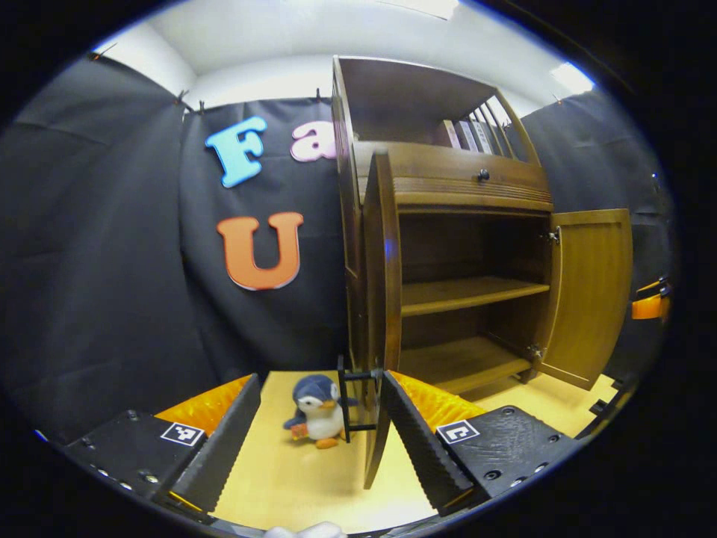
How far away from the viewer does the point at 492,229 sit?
765 millimetres

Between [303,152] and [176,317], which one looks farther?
[303,152]

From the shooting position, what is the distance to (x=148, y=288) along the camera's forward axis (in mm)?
494

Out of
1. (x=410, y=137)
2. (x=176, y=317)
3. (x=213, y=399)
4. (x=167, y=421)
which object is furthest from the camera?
(x=410, y=137)

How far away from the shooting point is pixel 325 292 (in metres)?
0.854

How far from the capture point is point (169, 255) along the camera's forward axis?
0.590 m

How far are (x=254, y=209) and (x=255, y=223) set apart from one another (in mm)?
61

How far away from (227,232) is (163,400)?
70.2 centimetres

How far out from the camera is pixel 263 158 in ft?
2.521

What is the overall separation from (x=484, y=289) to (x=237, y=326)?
2.713 feet

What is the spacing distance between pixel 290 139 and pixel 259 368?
1055 millimetres

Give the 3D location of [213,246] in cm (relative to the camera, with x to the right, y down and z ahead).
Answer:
(-51.3, -9.3, 73.5)

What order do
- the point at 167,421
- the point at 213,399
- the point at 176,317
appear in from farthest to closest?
the point at 176,317 → the point at 213,399 → the point at 167,421

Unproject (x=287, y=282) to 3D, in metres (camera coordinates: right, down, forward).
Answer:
(-0.250, 0.056, 0.821)

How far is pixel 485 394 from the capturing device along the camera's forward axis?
559mm

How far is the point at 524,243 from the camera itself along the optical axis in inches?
23.71

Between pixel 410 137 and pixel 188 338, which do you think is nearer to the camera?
pixel 188 338

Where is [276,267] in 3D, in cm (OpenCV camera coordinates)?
(-28.7, -0.5, 80.8)

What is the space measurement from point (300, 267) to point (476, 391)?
761 mm

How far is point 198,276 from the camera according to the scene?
2.352 ft

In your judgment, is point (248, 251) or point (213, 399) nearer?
point (213, 399)

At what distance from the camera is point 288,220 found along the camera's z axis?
2.651 ft

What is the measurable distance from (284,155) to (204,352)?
896 mm
